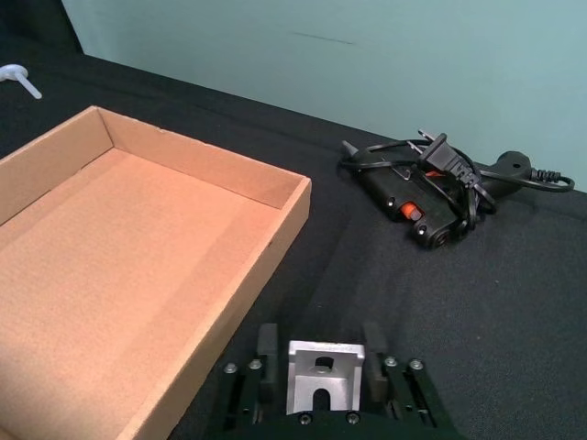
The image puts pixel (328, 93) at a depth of 68.1 centimeters.
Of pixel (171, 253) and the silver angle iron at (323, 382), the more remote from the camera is pixel (171, 253).
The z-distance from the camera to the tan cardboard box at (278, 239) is 22.5 centimeters.
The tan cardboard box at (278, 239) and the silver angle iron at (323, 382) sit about 9.1 centimeters from each other.
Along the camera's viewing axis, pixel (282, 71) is 69.0 centimeters out.
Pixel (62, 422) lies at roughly 17.8 centimeters from the camera.
